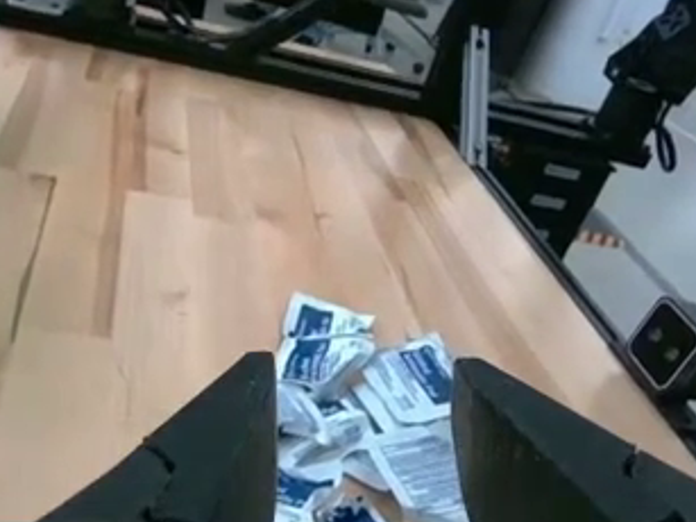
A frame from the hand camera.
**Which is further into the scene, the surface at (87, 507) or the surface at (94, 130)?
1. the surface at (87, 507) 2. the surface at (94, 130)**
2. the surface at (94, 130)

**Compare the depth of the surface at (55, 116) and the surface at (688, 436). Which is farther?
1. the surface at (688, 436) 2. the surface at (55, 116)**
2. the surface at (55, 116)

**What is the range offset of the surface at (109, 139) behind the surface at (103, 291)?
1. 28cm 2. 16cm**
2. 16cm

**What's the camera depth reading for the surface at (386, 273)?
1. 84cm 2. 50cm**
2. 50cm

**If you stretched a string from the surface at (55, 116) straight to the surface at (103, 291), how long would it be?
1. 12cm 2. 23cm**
2. 23cm

